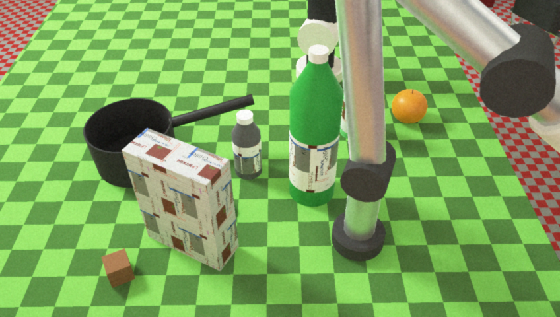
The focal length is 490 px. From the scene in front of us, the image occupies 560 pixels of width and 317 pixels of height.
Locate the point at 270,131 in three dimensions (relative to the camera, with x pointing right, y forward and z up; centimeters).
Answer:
(-2.1, 108.9, 5.9)

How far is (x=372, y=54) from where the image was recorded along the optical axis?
59.7 cm

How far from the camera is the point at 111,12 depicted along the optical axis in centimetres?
151.2

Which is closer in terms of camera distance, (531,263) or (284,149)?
(531,263)

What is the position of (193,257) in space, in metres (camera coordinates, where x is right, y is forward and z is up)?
(-0.149, 0.842, -0.170)

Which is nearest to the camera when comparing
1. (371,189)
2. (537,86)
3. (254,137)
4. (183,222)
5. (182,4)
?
(537,86)

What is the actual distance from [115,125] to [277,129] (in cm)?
34.6

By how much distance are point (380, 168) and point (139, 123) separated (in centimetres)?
58.2

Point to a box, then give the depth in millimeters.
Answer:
(184, 197), 730 millimeters

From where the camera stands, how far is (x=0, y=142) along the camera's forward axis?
1.069 meters

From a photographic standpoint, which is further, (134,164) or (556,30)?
(556,30)

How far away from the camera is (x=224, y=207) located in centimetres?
75.7

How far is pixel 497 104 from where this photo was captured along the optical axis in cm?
50.8

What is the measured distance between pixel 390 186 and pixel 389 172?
0.827ft

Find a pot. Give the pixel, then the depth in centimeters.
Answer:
[131, 123], 106.0 centimeters

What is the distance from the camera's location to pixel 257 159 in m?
0.956

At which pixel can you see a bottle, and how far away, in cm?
(314, 131), 80.0 cm

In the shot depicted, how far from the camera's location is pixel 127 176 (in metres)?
0.945

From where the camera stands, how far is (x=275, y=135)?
3.540 ft

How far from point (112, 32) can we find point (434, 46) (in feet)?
3.000
